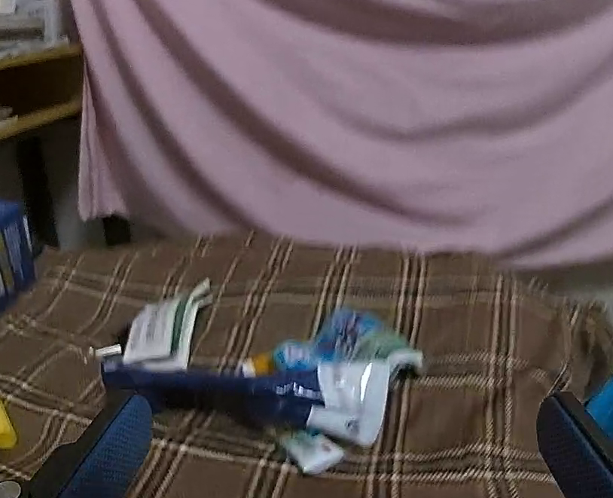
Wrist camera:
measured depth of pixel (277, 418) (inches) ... 8.3
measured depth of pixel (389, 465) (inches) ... 7.8
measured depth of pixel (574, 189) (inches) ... 31.8
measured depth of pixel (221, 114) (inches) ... 35.3
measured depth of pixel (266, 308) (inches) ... 11.9
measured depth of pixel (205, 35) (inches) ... 32.9
